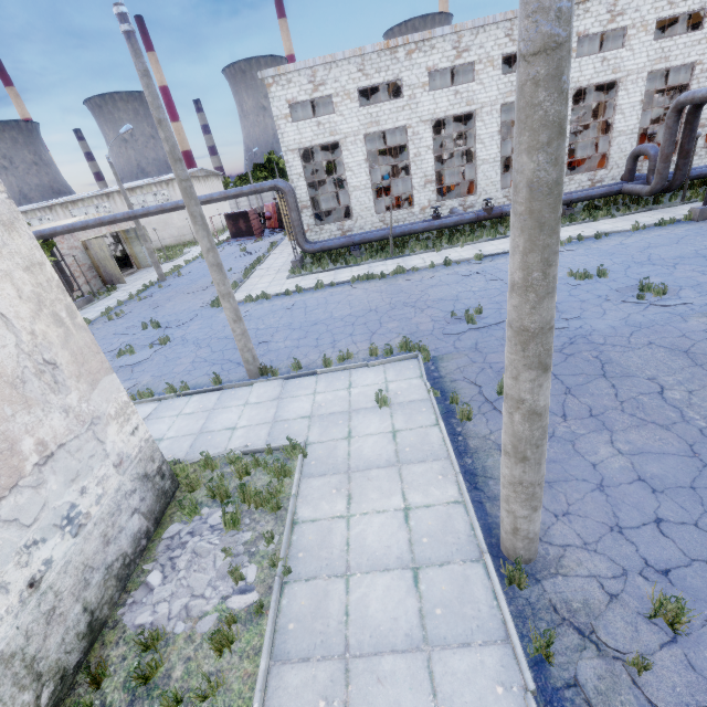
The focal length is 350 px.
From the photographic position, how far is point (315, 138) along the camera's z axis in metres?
23.7

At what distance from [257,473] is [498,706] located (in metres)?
5.30

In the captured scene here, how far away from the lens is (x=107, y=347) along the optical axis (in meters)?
16.4

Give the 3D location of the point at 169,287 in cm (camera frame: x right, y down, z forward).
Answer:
(-1337, -478, 2569)

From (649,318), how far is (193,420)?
42.8ft

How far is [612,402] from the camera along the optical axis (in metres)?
7.37

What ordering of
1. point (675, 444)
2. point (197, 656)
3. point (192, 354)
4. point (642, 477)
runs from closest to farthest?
point (197, 656), point (642, 477), point (675, 444), point (192, 354)

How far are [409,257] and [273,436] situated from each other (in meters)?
15.1

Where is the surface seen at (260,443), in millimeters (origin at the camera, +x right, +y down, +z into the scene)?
(-2201, 2123, 8336)

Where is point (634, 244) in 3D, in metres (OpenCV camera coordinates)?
(12.28, -4.75, 15.44)

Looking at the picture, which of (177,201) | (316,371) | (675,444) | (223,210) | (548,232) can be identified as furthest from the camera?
(223,210)

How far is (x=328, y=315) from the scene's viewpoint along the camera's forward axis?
14844 millimetres

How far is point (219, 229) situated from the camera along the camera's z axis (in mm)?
54594

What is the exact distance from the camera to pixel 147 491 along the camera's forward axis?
6.62 m

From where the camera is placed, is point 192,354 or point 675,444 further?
point 192,354

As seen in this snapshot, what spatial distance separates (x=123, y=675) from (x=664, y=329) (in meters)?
13.1

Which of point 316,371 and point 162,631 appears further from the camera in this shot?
point 316,371

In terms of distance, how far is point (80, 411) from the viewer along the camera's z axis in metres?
5.48

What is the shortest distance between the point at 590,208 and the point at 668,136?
502 cm

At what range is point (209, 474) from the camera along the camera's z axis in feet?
25.4

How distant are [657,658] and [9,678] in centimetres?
723

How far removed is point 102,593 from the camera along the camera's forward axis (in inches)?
210

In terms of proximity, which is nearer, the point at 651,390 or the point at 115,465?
the point at 115,465
